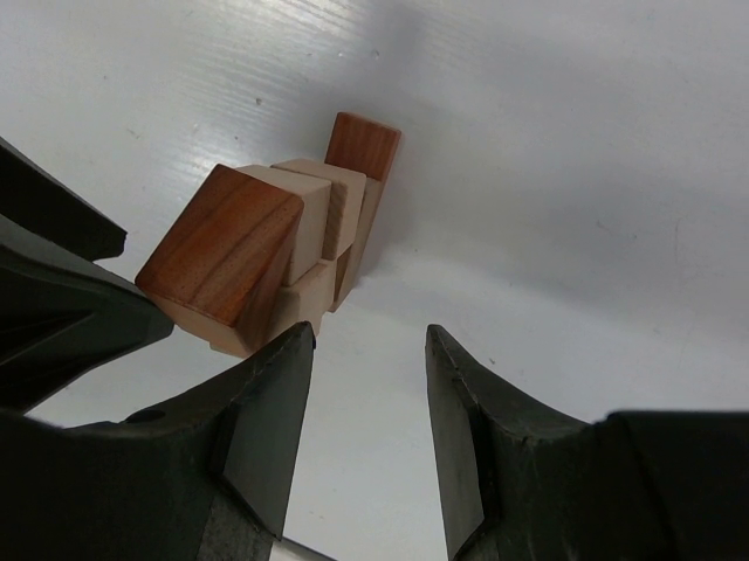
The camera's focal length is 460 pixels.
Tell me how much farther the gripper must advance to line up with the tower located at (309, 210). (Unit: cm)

2.5 centimeters

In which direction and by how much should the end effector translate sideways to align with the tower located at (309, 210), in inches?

Left: 0.7 inches

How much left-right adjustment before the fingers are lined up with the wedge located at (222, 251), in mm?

Left: 38 millimeters

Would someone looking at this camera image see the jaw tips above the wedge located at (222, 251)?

No

